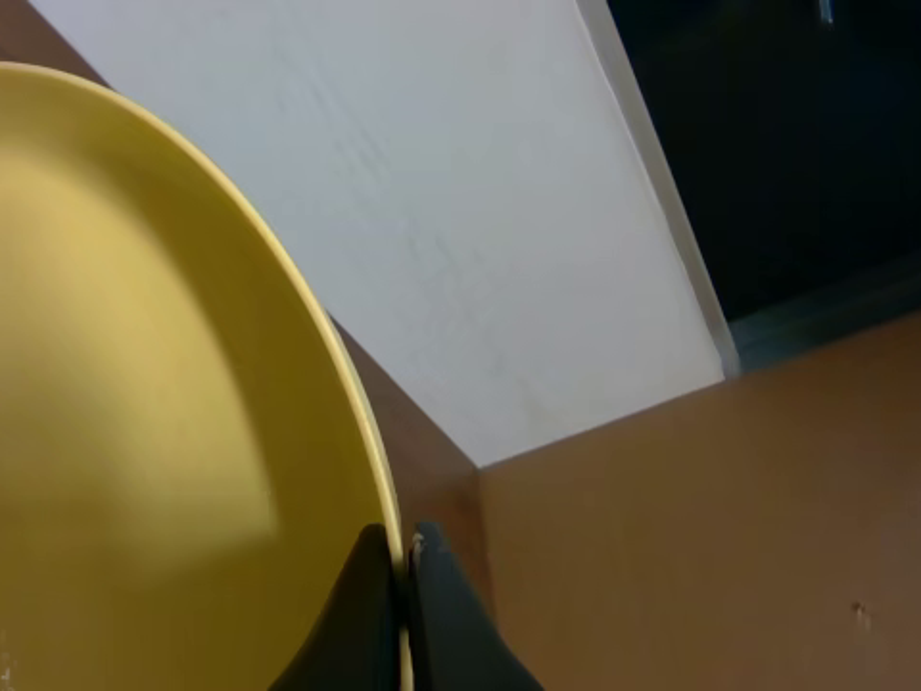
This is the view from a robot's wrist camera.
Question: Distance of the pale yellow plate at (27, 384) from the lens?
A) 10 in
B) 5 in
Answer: B

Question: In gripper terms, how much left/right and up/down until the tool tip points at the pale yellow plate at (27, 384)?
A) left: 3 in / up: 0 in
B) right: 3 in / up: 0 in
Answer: A

